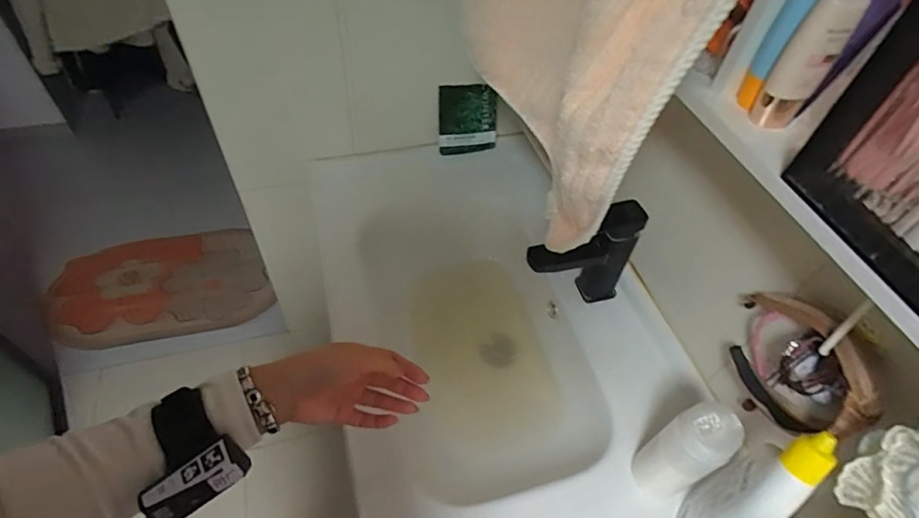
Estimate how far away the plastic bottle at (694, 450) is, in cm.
54.6
